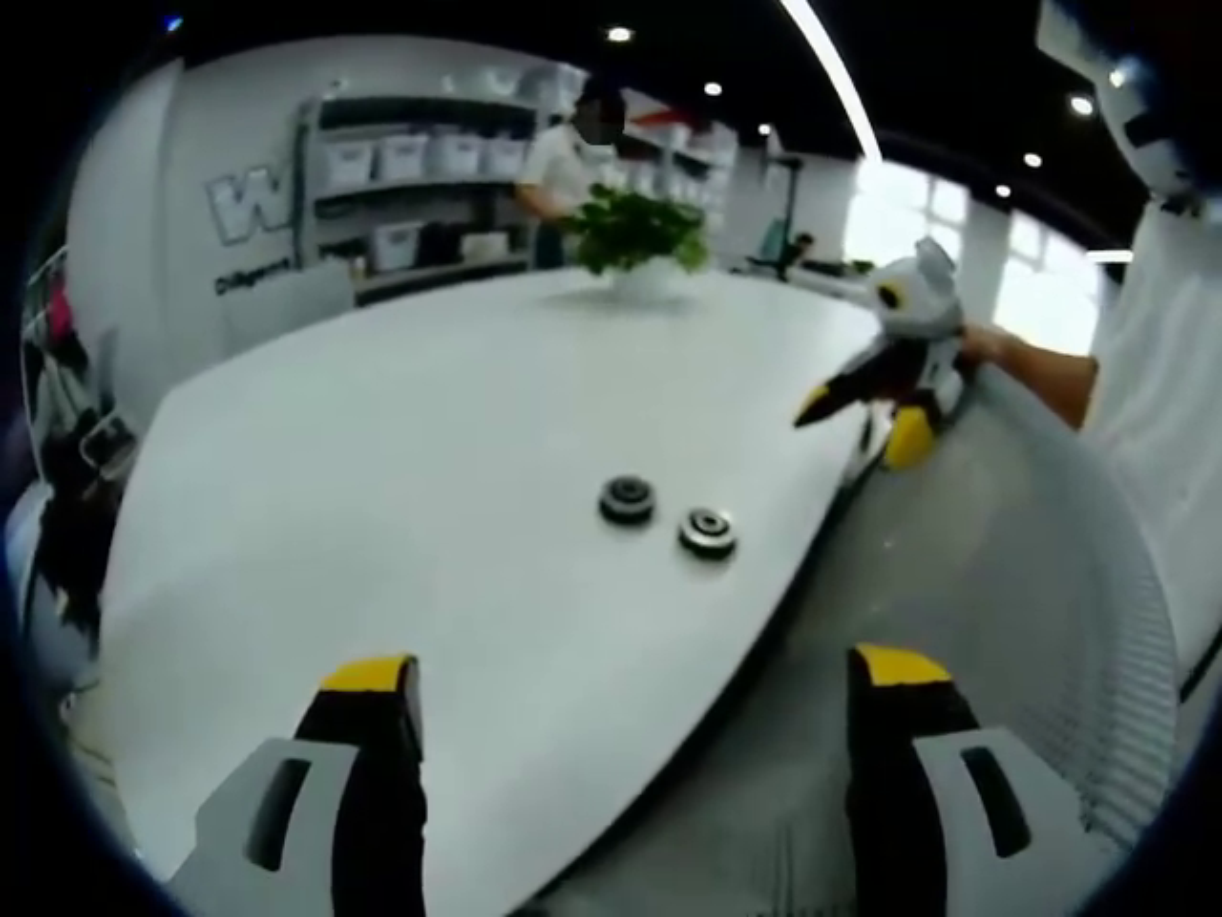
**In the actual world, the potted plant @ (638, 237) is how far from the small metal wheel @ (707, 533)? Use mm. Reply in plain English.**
The straight-line distance between the potted plant @ (638, 237) and the small metal wheel @ (707, 533) is 777 millimetres.

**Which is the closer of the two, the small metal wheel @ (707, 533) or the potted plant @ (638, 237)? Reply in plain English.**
Comparing how far the small metal wheel @ (707, 533) and the potted plant @ (638, 237) are from the camera, the nearer is the small metal wheel.

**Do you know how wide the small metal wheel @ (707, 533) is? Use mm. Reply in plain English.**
To fit around the small metal wheel @ (707, 533), the fingers should spread 42 millimetres.

